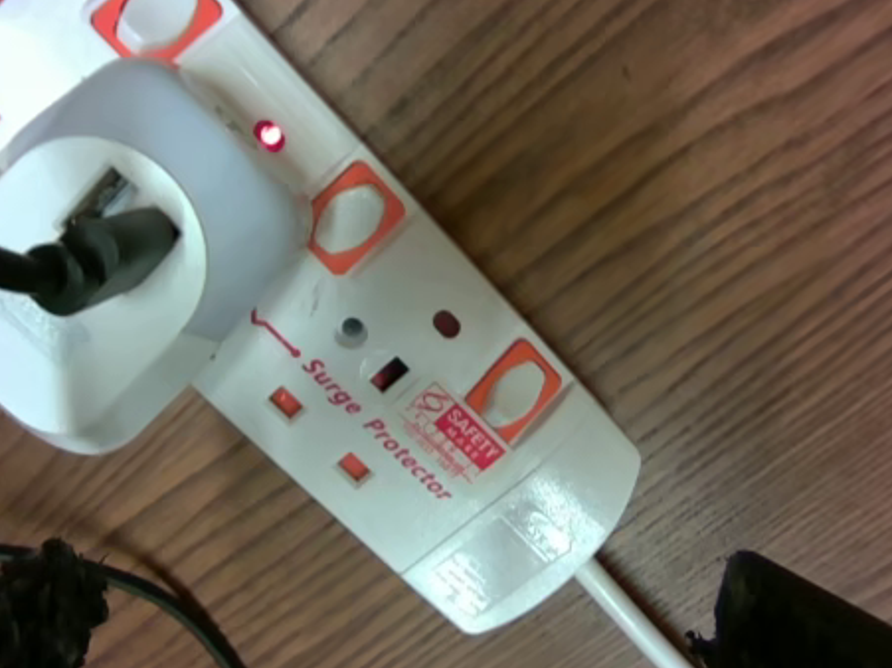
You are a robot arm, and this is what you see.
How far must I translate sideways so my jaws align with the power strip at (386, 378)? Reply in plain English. 0.2 in to the left, roughly.
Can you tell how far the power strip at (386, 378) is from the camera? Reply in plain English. The power strip at (386, 378) sits about 5.7 in away.
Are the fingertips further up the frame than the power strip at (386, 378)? No.
